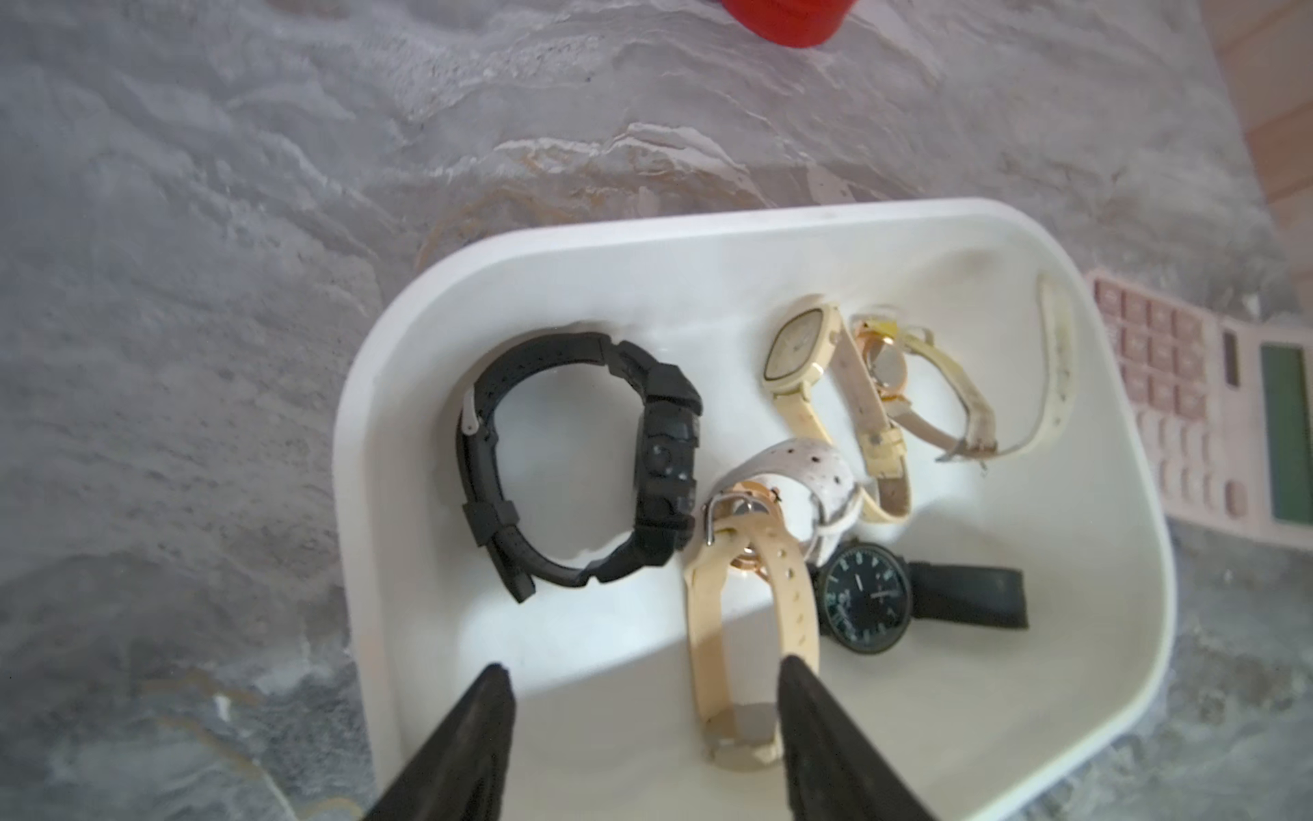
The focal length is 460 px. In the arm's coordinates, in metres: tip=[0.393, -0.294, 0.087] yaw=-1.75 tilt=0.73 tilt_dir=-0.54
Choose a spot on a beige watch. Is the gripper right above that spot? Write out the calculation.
Beige watch: pixel (814, 346)
Going straight down, the gripper lands at: (586, 618)
Error right in the image ≈ 0.075 m
Error up in the image ≈ 0.088 m
Image right, in the arm's axes = (cos(yaw), sin(yaw)) = (cos(-1.75), sin(-1.75)) = (-0.178, -0.984)
Image up, in the arm's axes = (-sin(yaw), cos(yaw)) = (0.984, -0.178)
Move = error right × image right + error up × image up = 0.075 × (-0.178, -0.984) + 0.088 × (0.984, -0.178) = (0.073, -0.089) m
Target = tip + move = (0.393, -0.294) + (0.073, -0.089) = (0.466, -0.383) m
Length of the move = √(0.073² + (-0.089)²) = 0.115 m
Lined up (within 0.02 m)? 0.115 ≥ 0.02, so no
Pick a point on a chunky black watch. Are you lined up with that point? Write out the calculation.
Chunky black watch: pixel (672, 403)
Going straight down, the gripper lands at: (586, 618)
Error right in the image ≈ 0.014 m
Error up in the image ≈ 0.061 m
Image right, in the arm's axes = (cos(yaw), sin(yaw)) = (cos(-1.75), sin(-1.75)) = (-0.178, -0.984)
Image up, in the arm's axes = (-sin(yaw), cos(yaw)) = (0.984, -0.178)
Move = error right × image right + error up × image up = 0.014 × (-0.178, -0.984) + 0.061 × (0.984, -0.178) = (0.058, -0.025) m
Target = tip + move = (0.393, -0.294) + (0.058, -0.025) = (0.451, -0.319) m
Length of the move = √(0.058² + (-0.025)²) = 0.063 m
Lined up (within 0.02 m)? 0.063 ≥ 0.02, so no
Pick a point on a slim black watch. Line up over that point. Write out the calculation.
Slim black watch: pixel (877, 591)
Going straight down, the gripper lands at: (586, 618)
Error right in the image ≈ 0.113 m
Error up in the image ≈ 0.004 m
Image right, in the arm's axes = (cos(yaw), sin(yaw)) = (cos(-1.75), sin(-1.75)) = (-0.178, -0.984)
Image up, in the arm's axes = (-sin(yaw), cos(yaw)) = (0.984, -0.178)
Move = error right × image right + error up × image up = 0.113 × (-0.178, -0.984) + 0.004 × (0.984, -0.178) = (-0.016, -0.112) m
Target = tip + move = (0.393, -0.294) + (-0.016, -0.112) = (0.377, -0.406) m
Length of the move = √((-0.016)² + (-0.112)²) = 0.113 m
Already lined up (within 0.02 m)? 0.113 ≥ 0.02, so no
